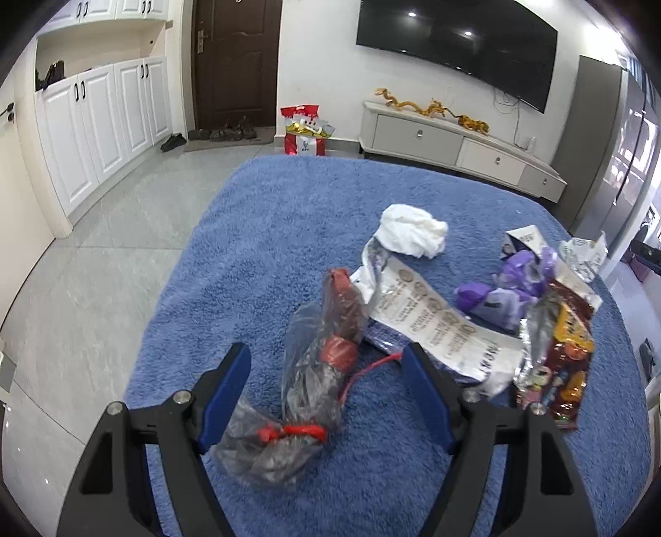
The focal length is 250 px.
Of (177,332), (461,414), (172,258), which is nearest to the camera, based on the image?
(461,414)

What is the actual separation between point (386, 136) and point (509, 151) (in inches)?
35.95

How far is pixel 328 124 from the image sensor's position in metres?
1.41

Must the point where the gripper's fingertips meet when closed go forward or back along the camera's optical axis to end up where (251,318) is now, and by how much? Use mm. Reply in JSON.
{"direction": "forward", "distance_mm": 26}

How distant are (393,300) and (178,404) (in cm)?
13.3

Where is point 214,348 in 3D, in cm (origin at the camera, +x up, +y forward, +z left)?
(-4.3, 13.9, 6.8)

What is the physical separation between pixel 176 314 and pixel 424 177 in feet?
1.15

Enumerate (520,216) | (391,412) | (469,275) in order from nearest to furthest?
1. (391,412)
2. (469,275)
3. (520,216)

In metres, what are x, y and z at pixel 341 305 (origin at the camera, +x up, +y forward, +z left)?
(-0.013, 0.127, -0.007)

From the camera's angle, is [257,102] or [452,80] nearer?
[452,80]

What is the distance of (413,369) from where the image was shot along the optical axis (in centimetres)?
9.4

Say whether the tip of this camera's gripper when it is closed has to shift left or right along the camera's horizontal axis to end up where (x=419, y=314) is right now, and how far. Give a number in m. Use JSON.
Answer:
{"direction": "right", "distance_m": 0.059}

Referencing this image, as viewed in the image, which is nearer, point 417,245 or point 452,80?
point 417,245

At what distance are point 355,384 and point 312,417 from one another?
0.137 feet

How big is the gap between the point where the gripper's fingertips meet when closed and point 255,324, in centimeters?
5.1

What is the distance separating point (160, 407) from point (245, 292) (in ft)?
0.38

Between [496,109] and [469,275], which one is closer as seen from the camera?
[469,275]

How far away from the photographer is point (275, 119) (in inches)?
76.53

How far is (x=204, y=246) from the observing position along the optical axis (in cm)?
20.0

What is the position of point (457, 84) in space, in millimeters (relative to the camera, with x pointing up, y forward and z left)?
(1323, 1175, -889)

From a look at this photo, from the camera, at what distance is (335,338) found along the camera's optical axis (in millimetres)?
123

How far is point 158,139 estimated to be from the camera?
1628 mm

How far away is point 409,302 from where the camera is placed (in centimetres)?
15.5

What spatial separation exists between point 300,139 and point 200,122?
1.39 m

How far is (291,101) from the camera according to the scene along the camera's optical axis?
138.9 cm

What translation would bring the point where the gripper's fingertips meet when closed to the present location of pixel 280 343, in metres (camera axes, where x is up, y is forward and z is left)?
(-0.004, 0.017, 0.027)

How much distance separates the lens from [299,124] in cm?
135.3
